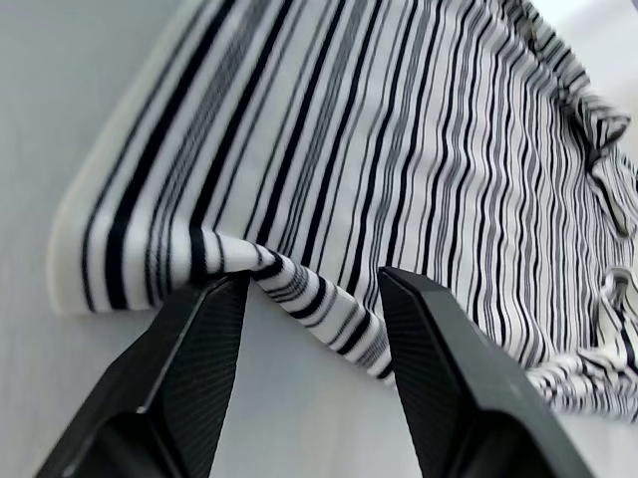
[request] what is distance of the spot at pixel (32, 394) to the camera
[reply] 74 mm, roughly.
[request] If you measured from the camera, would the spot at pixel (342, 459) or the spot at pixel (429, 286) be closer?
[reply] Closer: the spot at pixel (429, 286)
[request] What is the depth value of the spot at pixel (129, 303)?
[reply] The camera is 78 mm from the spot at pixel (129, 303).
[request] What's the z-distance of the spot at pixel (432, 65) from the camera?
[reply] 177 mm from the camera.
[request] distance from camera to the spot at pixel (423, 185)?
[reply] About 157 mm.
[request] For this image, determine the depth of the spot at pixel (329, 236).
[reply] The spot at pixel (329, 236) sits about 120 mm away.
